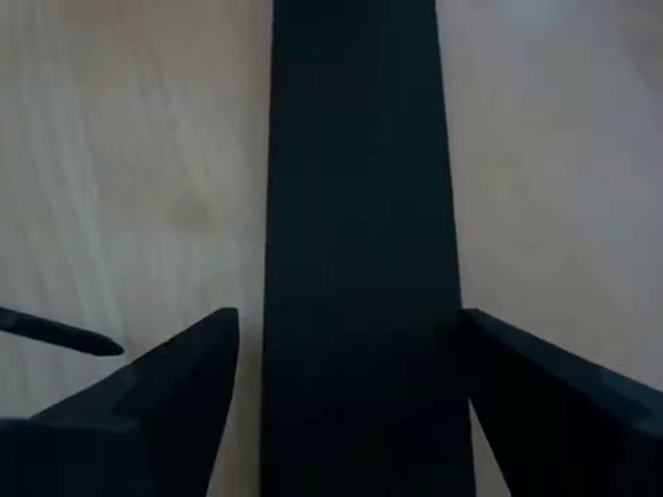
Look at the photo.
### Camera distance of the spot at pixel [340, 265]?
Roughly 11.7 centimetres

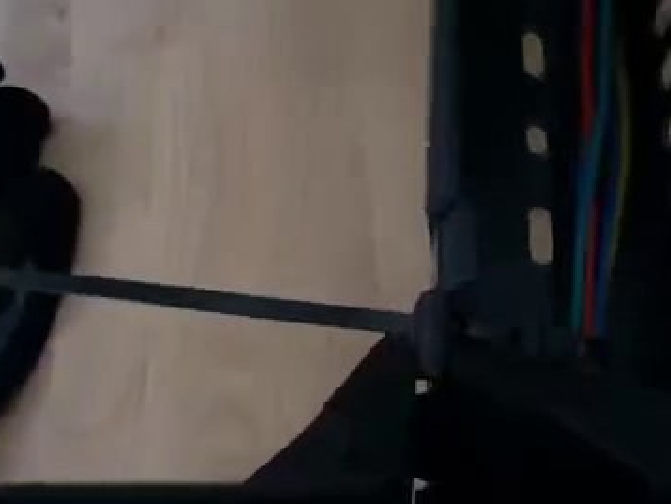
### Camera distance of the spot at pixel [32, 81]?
Roughly 27.3 centimetres

